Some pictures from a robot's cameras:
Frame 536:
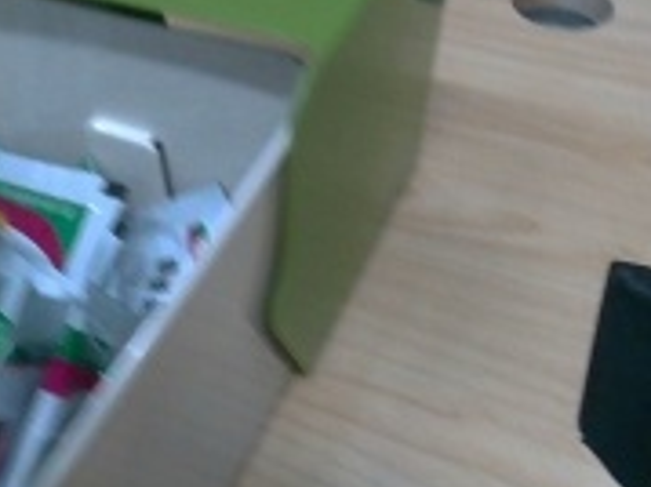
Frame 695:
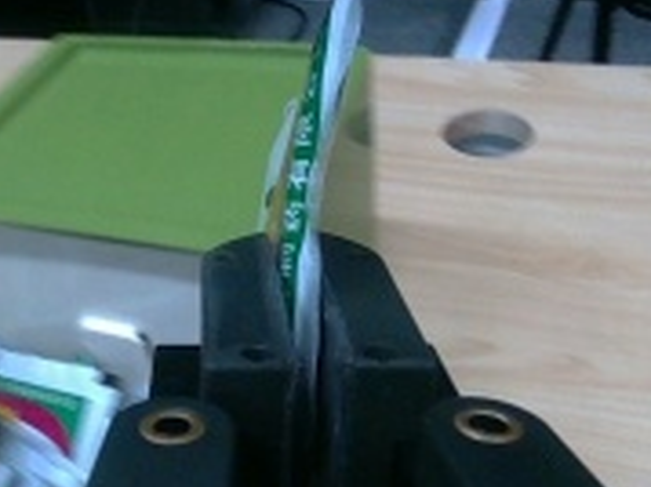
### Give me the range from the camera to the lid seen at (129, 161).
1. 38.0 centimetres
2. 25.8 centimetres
2

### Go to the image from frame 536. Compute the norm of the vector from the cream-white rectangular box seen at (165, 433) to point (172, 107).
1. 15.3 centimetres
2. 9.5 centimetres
2

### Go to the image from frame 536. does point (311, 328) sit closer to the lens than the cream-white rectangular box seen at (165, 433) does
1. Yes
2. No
2

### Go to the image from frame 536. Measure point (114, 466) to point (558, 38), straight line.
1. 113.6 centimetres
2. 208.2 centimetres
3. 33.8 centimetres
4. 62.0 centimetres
3

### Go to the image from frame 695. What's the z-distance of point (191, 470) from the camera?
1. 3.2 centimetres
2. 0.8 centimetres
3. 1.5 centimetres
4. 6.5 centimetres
4

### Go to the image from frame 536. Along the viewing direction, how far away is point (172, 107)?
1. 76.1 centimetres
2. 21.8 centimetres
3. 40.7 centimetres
2

